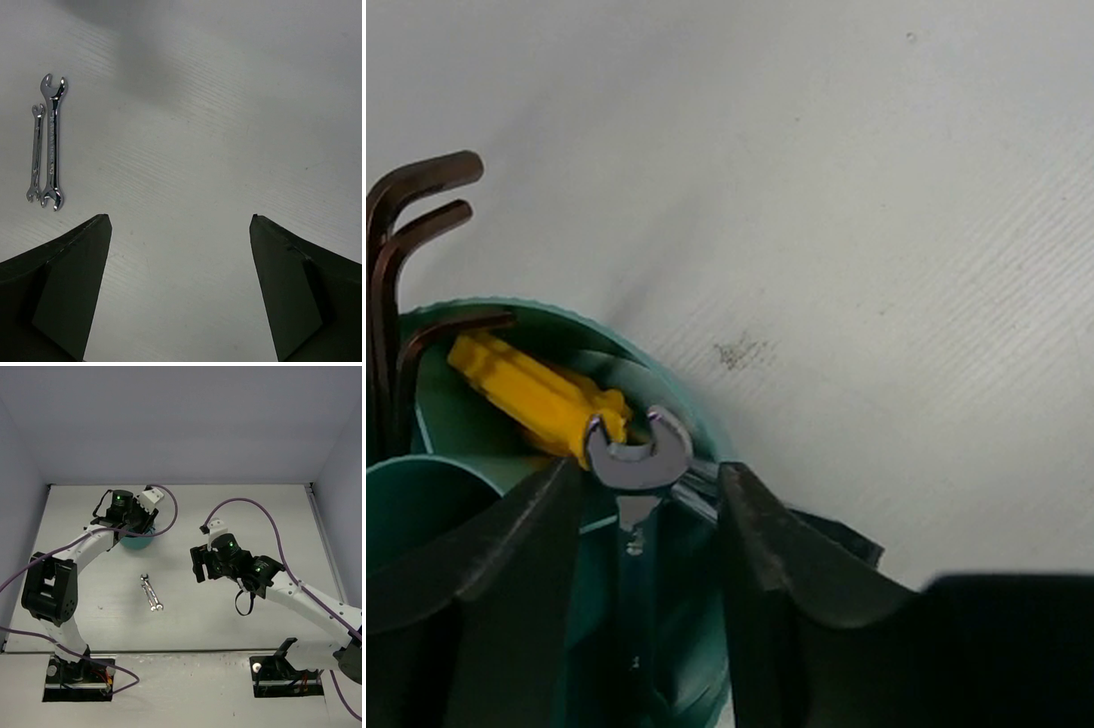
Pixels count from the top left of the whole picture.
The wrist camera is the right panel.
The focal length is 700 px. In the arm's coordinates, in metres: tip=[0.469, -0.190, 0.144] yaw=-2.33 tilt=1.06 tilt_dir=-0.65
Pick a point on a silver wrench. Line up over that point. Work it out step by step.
Silver wrench: at (640, 459)
Spot straight below the gripper: (665, 480)
Offset right in the image ≈ -0.006 m
Offset up in the image ≈ 0.005 m
Image right, in the arm's axes = (cos(yaw), sin(yaw)) = (cos(-2.33), sin(-2.33)) = (-0.688, -0.725)
Image up, in the arm's axes = (-sin(yaw), cos(yaw)) = (0.725, -0.688)
Move = offset right * image right + offset up * image up = -0.006 * (-0.688, -0.725) + 0.005 * (0.725, -0.688) = (0.008, 0.001) m
New position = tip + move = (0.469, -0.190) + (0.008, 0.001) = (0.477, -0.189) m
Length of the move = sqrt(0.008^2 + 0.001^2) = 0.008 m
Lined up to begin with (within 0.02 m)? 0.008 < 0.02, so yes
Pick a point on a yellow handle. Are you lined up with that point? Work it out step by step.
Yellow handle: at (538, 402)
Spot straight below the gripper: (665, 480)
Offset right in the image ≈ -0.031 m
Offset up in the image ≈ 0.019 m
Image right, in the arm's axes = (cos(yaw), sin(yaw)) = (cos(-2.33), sin(-2.33)) = (-0.688, -0.725)
Image up, in the arm's axes = (-sin(yaw), cos(yaw)) = (0.725, -0.688)
Move = offset right * image right + offset up * image up = -0.031 * (-0.688, -0.725) + 0.019 * (0.725, -0.688) = (0.035, 0.009) m
New position = tip + move = (0.469, -0.190) + (0.035, 0.009) = (0.504, -0.181) m
Length of the move = sqrt(0.035^2 + 0.009^2) = 0.036 m
Lined up (within 0.02 m)? 0.036 >= 0.02, so no
